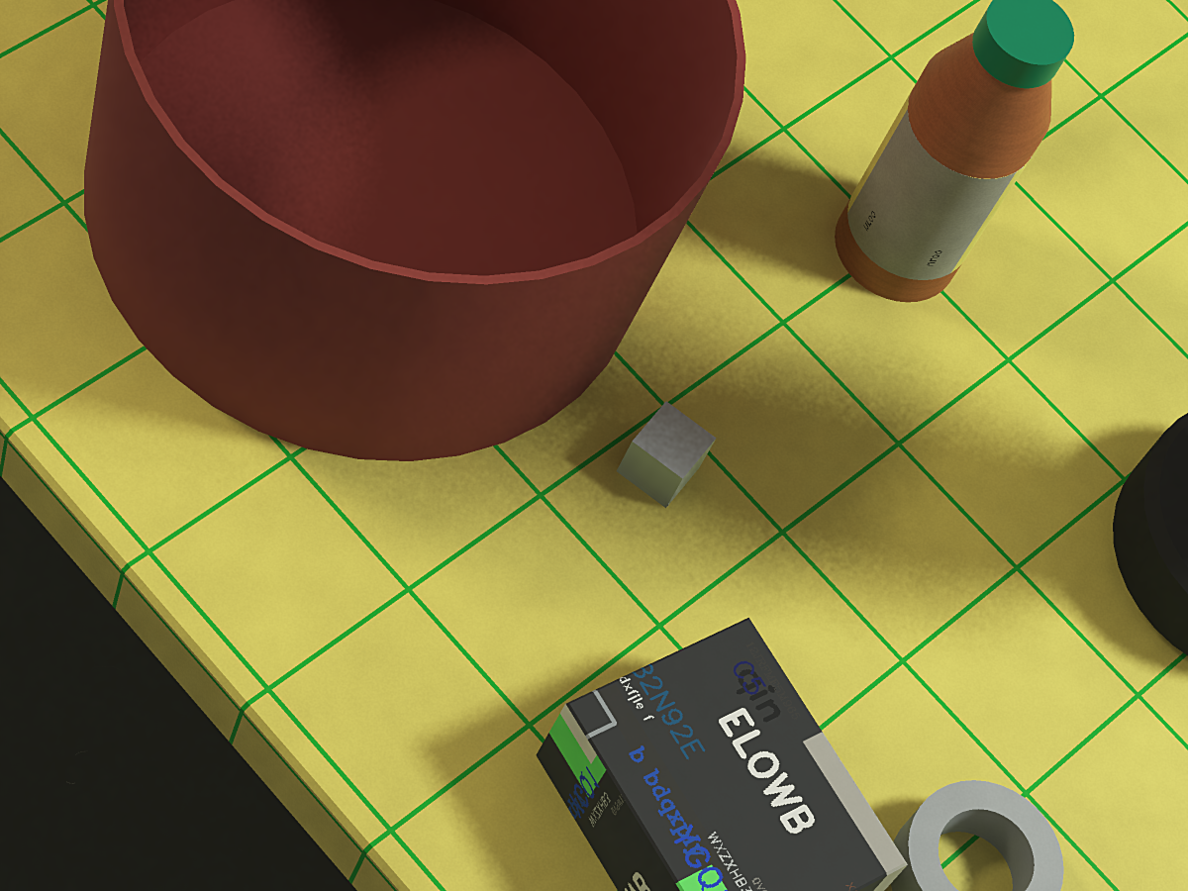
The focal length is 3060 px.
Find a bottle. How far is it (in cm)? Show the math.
Position in the image: (954, 151)
Endpoints: (900, 109), (1017, 178)
Apparent span = √((1017 - 900)² + (178 - 109)²) = 136 px
True span ≈ 4.5 cm
Depth = focal length · true span / apparent span = 3060 · 4.5 / 136 = 101.2 cm
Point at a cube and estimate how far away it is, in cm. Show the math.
Position in the image: (665, 454)
Endpoints: (639, 488), (691, 419)
Apparent span = √((691 - 639)² + (488 - 419)²) = 86 px
True span ≈ 2.9 cm
Depth = focal length · true span / apparent span = 3060 · 2.9 / 86 = 103.2 cm
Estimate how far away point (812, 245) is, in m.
1.085
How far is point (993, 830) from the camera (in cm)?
97.9
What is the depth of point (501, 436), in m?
1.007
